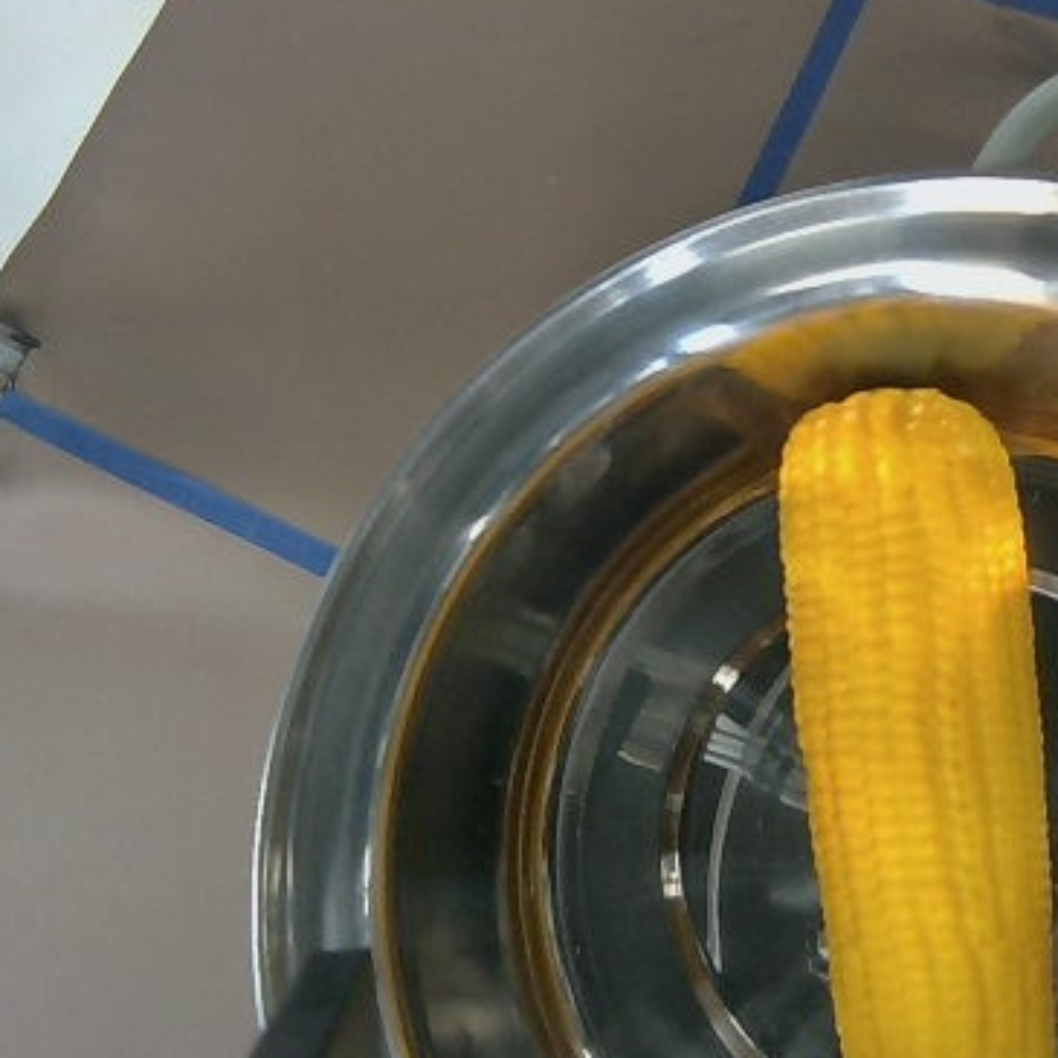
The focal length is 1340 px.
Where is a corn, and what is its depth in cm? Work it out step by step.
Position in the image: (900, 491)
Opposite edges: (810, 797), (1041, 777)
Span in pixels = sqrt((1041 - 810)^2 + (797 - 777)^2) = 232 px
Physical span ≈ 4.5 cm
Depth = focal length * physical span / span in pixels = 1340 * 4.5 / 232 = 26.0 cm
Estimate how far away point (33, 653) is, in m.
0.418
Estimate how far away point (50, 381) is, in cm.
44.3
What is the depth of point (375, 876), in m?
0.255
